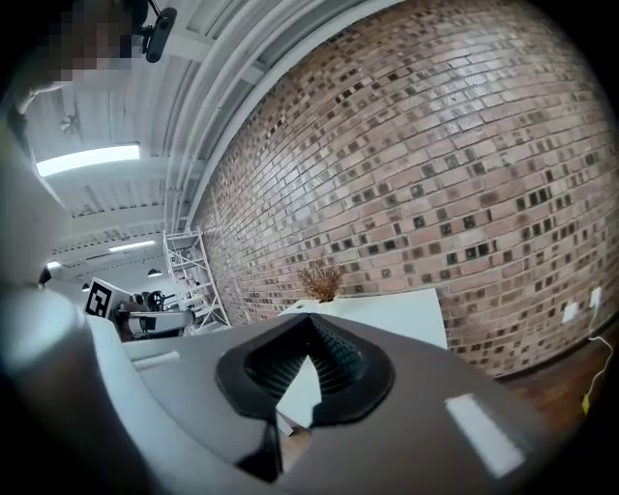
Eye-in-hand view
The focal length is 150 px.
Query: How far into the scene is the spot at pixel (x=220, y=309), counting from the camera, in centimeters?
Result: 219.7 cm
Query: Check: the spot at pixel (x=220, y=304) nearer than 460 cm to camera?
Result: yes
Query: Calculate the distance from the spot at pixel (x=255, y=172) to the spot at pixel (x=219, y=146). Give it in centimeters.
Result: 97.5 cm
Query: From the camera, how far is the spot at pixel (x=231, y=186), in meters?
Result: 1.301 m
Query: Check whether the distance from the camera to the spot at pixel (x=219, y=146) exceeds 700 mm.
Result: yes
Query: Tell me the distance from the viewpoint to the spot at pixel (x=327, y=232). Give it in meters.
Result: 0.768 m
